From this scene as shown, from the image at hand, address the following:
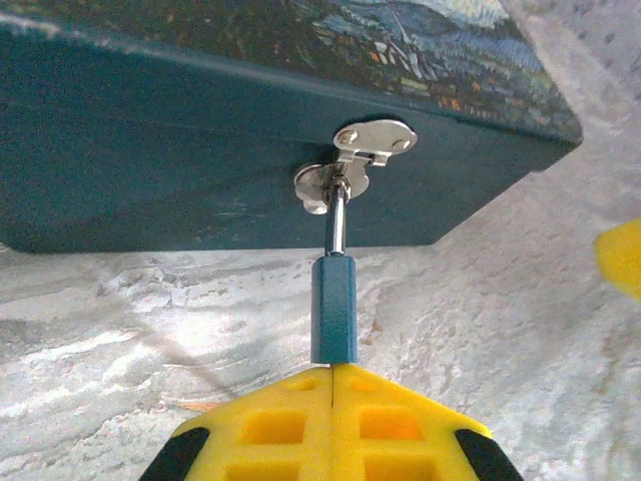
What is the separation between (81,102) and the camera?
64 mm

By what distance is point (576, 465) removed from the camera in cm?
15.8

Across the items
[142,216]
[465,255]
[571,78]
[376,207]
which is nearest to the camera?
[142,216]

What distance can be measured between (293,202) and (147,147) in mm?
47

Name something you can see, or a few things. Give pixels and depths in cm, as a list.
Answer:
- padlock (333, 306): 9.0 cm
- hasp (373, 140): 9.4 cm

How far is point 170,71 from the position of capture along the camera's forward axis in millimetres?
63

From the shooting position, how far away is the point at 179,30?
0.211 ft

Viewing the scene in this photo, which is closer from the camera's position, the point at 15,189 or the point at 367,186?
the point at 15,189

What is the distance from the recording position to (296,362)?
0.126m

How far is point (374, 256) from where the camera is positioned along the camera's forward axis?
0.163 meters

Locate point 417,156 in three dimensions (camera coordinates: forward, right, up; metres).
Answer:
(0.110, 0.028, 0.023)

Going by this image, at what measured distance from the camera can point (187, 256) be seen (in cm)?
12.7

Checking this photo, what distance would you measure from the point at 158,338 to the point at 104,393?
1.9 cm

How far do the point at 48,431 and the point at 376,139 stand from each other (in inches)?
4.06

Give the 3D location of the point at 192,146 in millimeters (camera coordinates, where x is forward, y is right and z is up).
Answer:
(84, -27, 20)

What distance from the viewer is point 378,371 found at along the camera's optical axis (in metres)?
0.138

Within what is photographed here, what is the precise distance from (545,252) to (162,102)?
8.83 inches

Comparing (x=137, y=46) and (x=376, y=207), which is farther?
(x=376, y=207)
